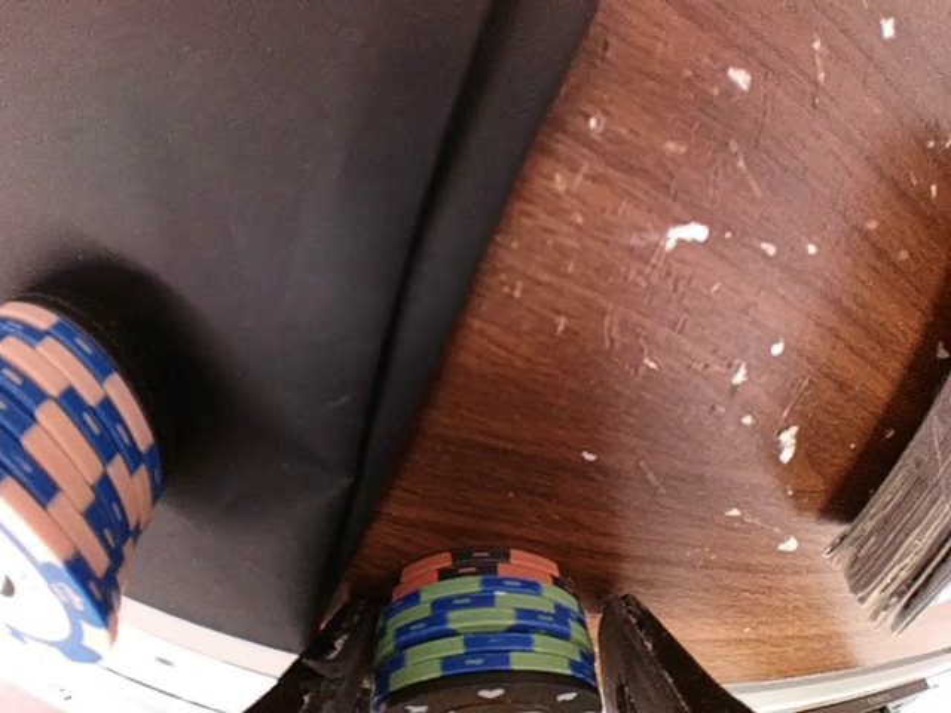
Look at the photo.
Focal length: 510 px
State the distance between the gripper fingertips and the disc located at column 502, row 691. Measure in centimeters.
Looks like 2.9cm.
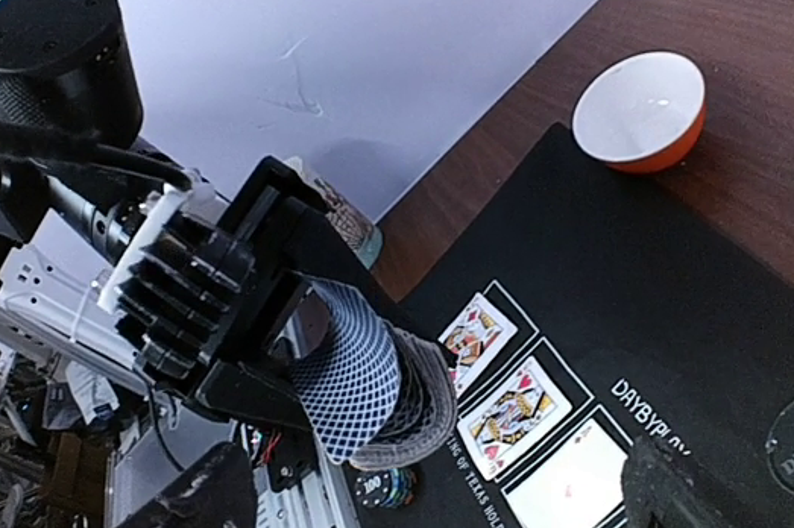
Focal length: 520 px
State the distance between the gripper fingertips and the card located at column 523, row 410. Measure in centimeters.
Looks like 29.0cm.
